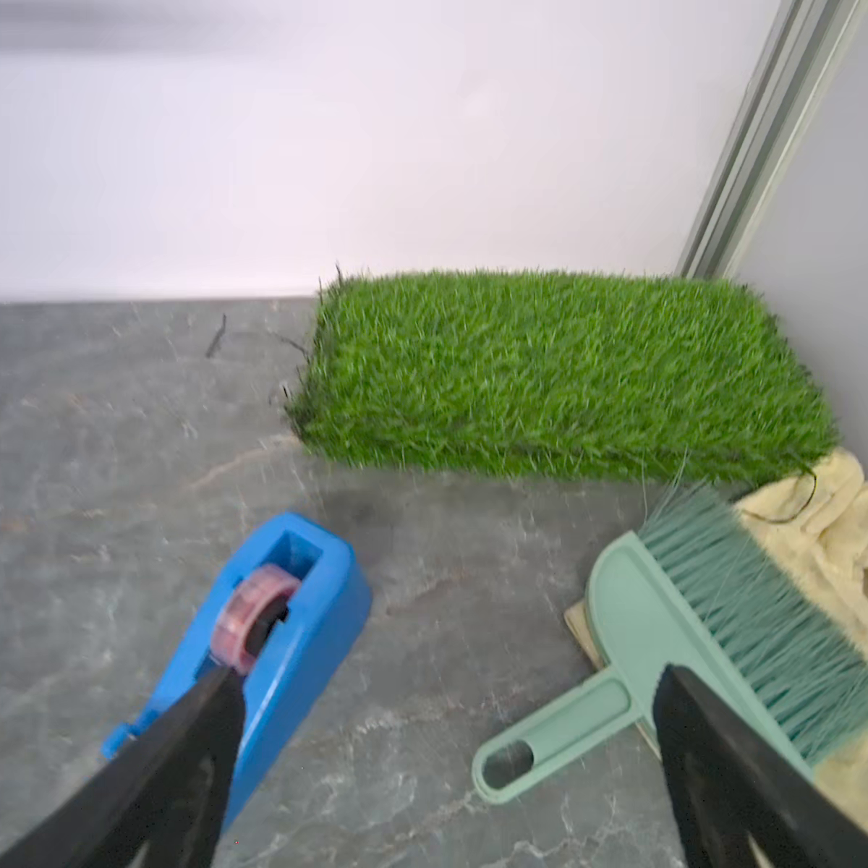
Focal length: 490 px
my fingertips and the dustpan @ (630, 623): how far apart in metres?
approx. 0.19 m
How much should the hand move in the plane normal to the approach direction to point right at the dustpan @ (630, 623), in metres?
right: 0.09 m and down: 0.11 m
